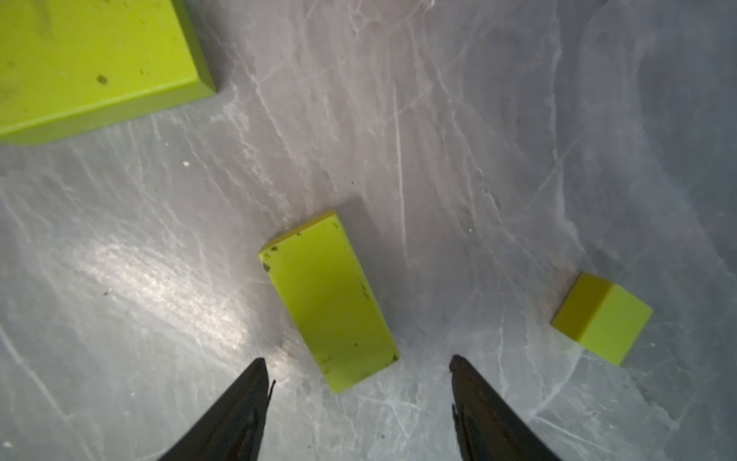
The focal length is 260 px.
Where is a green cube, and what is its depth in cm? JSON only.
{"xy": [602, 317], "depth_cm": 11.7}
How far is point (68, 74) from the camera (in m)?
0.07
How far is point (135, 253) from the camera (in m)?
0.10
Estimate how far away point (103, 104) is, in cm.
7.5
